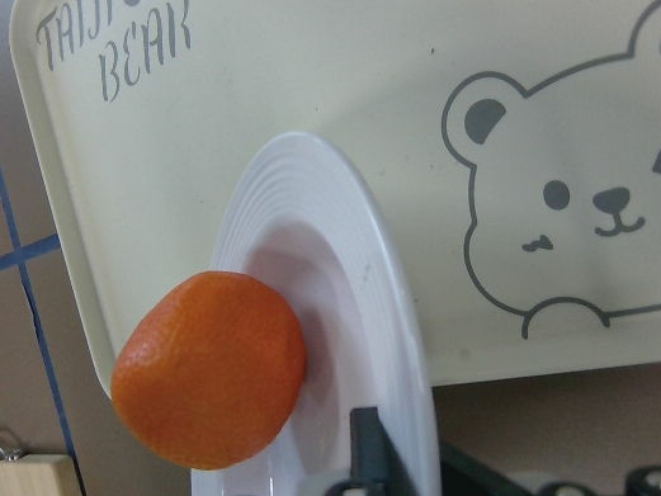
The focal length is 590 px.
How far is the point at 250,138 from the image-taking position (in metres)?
0.28

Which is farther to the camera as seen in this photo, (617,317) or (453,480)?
(617,317)

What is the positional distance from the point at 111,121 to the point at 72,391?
192mm

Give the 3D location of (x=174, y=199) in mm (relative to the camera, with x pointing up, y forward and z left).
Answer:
(26, 322, 85)

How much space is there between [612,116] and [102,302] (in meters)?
0.31

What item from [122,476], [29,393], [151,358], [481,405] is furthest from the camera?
[29,393]

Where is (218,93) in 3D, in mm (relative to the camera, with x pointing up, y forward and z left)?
(77, 291, 55)

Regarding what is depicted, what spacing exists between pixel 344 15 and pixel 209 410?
165 mm

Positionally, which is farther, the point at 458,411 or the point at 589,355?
the point at 458,411

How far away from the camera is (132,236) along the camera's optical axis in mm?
347

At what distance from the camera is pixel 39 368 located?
0.43 m

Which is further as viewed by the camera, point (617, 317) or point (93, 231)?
point (93, 231)

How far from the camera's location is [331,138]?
258 millimetres

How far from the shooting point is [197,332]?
0.20m

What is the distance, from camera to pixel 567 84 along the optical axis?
0.20 m

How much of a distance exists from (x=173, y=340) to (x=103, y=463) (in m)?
0.26

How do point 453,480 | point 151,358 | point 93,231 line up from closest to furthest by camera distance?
point 453,480 < point 151,358 < point 93,231

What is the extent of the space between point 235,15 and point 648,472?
0.821ft

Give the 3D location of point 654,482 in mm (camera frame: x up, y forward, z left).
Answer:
(-43, 107, -60)

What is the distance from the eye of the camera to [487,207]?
22.2 cm

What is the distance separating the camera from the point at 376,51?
9.37 inches

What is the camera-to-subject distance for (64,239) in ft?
1.21

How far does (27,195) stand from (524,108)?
0.34 meters
